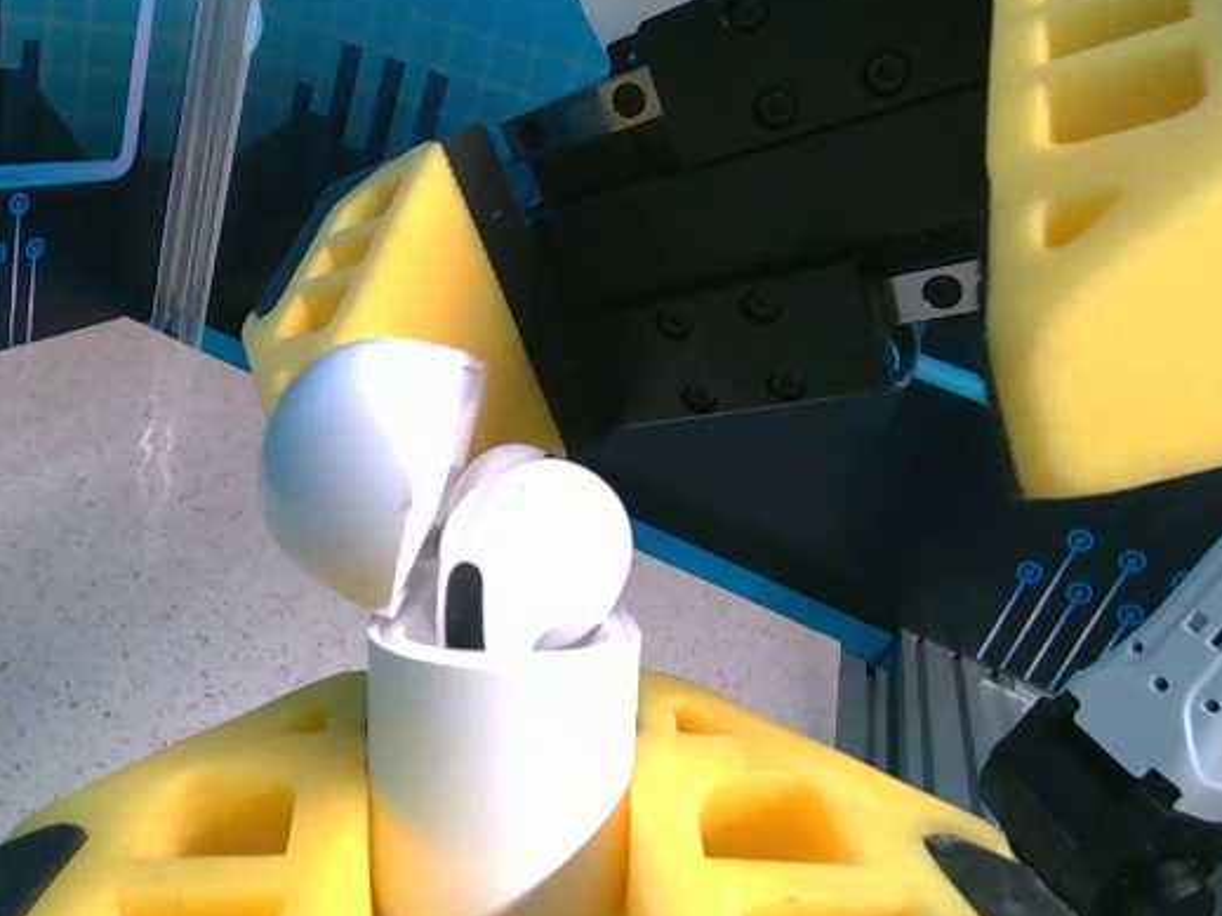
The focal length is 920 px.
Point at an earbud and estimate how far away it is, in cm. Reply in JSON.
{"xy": [538, 540], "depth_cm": 6.8}
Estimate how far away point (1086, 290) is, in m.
0.063
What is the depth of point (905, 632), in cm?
73.8
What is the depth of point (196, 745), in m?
0.073
